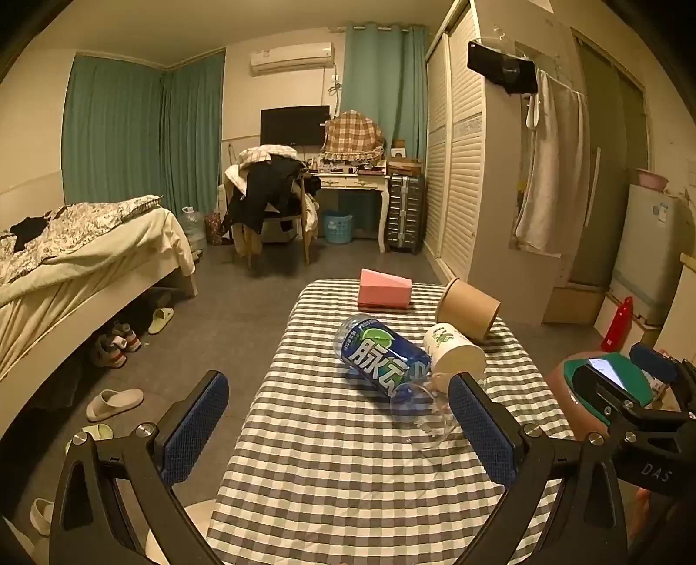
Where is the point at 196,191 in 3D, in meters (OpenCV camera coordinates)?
(-1.748, -1.310, 2.798)

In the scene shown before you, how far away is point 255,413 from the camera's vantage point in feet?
0.873

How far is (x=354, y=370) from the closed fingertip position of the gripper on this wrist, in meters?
0.215

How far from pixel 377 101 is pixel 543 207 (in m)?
1.978

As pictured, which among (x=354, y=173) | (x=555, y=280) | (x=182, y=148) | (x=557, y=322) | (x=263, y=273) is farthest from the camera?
(x=182, y=148)

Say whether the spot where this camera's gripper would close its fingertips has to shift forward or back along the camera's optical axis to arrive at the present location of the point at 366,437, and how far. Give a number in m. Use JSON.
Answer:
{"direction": "forward", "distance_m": 0.113}

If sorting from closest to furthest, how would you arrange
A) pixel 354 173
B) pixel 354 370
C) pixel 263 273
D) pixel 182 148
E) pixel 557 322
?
pixel 354 370
pixel 557 322
pixel 263 273
pixel 354 173
pixel 182 148

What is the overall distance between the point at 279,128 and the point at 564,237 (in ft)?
8.628

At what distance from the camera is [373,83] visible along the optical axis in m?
2.006

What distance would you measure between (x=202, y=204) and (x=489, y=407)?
3.483 meters

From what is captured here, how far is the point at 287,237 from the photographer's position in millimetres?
2396

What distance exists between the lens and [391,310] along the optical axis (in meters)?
0.475

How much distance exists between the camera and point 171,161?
2.629m

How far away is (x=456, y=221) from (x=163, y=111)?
3593mm

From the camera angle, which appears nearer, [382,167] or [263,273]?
[263,273]

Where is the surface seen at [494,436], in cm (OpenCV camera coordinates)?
(5.0, 4.5, 6.7)

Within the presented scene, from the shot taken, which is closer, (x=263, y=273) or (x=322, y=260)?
(x=263, y=273)

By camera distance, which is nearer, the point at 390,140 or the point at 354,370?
the point at 354,370

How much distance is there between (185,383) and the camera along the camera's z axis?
3.012ft

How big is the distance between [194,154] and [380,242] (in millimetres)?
2491

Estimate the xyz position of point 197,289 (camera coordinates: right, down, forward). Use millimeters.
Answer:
(-969, -55, 1665)

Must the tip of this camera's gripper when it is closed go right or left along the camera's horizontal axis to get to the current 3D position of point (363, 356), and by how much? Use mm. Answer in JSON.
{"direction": "right", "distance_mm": 28}

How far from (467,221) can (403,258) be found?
0.973 metres

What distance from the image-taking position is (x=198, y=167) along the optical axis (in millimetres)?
2664

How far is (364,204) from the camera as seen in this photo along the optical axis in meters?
2.517

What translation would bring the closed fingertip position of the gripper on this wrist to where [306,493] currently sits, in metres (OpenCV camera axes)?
(-0.027, 0.135, 0.054)

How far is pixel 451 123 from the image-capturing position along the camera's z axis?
4.894 ft
